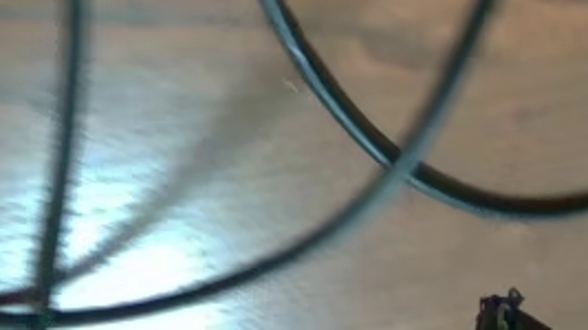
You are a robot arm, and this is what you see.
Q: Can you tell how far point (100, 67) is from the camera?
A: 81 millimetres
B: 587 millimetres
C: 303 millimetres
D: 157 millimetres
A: D
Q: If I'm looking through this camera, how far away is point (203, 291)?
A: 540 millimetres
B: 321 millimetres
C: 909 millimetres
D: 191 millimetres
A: D
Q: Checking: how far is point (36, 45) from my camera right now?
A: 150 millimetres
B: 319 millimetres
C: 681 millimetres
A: A
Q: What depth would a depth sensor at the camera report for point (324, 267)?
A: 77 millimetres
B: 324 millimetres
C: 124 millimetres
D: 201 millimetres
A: D
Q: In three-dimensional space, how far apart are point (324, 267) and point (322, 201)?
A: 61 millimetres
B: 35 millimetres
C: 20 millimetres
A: C
